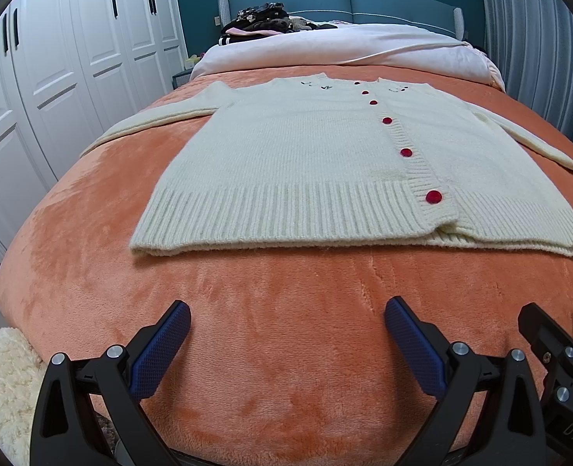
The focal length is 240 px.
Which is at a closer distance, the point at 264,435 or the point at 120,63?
the point at 264,435

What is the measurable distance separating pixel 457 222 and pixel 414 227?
0.125 ft

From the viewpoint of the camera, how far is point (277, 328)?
0.116 m

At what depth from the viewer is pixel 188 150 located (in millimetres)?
243

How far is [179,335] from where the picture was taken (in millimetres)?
99

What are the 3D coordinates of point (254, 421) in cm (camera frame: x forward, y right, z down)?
(8.4, -1.4, 8.6)

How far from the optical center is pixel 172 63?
139.9cm

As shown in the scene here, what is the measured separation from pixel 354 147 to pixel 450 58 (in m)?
1.275

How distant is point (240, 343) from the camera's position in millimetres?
111

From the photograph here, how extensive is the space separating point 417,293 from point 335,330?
0.173ft

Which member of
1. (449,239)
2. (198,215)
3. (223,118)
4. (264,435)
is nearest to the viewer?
(264,435)

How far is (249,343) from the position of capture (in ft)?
0.365

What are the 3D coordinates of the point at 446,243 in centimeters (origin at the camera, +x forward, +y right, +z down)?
(13.4, 10.7, 0.7)

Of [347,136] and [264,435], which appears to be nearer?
[264,435]

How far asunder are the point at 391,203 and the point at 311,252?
71 millimetres

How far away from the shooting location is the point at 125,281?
0.452ft

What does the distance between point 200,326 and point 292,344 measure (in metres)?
0.051

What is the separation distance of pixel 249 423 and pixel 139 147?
37.4 centimetres

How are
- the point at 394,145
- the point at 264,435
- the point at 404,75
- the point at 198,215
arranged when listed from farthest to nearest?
the point at 404,75
the point at 394,145
the point at 198,215
the point at 264,435

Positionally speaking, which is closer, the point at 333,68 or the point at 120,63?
the point at 333,68

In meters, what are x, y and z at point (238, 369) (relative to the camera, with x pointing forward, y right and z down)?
(0.102, -0.023, 0.067)

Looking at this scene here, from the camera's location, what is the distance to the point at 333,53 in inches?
29.46

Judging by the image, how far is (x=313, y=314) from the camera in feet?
0.393
